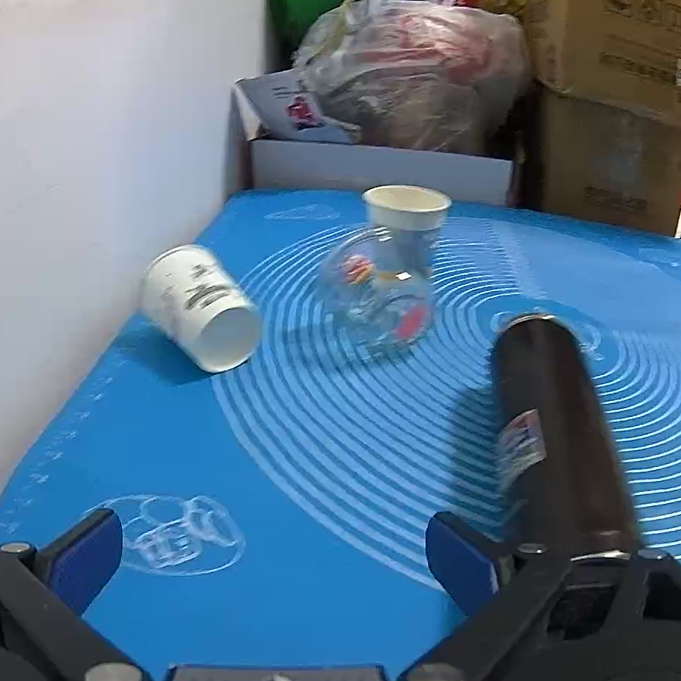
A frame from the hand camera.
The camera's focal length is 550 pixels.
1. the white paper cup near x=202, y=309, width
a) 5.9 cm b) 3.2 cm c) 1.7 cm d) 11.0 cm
a
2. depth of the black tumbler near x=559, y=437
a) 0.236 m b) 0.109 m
a
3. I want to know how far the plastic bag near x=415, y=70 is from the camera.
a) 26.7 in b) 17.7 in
a
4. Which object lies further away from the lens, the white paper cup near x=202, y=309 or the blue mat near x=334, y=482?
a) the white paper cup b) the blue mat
a
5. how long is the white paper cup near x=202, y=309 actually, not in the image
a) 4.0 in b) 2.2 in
a
